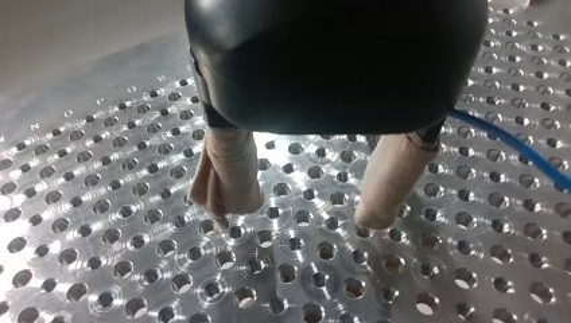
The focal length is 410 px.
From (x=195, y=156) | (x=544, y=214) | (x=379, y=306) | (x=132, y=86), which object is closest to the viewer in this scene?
(x=379, y=306)

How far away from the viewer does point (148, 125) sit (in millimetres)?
240

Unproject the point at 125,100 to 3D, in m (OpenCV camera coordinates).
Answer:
(-0.102, -0.046, 0.256)

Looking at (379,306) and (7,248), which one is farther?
(7,248)

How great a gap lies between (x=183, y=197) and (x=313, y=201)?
6.4 centimetres

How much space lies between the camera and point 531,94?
0.232 meters

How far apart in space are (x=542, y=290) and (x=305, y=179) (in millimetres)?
110

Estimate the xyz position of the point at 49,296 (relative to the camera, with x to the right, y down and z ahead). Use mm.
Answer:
(-103, 52, 175)

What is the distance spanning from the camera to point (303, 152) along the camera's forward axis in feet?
0.711

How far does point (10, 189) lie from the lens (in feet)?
0.707

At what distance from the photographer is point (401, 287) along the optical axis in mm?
165

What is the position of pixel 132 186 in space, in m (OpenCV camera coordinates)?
(-0.081, 0.006, 0.211)

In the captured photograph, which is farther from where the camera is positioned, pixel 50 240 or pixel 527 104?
pixel 527 104

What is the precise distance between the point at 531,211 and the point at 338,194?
8.6 cm

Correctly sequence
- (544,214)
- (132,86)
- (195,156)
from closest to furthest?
(544,214), (195,156), (132,86)

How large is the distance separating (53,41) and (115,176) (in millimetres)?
163

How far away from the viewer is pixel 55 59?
293 mm

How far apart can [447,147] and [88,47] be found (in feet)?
0.844

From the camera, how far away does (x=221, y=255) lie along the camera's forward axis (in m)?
0.181

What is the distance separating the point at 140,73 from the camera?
10.75 inches

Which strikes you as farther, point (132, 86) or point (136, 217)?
point (132, 86)

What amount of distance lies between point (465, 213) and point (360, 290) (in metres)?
0.062

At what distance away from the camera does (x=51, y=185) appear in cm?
21.5
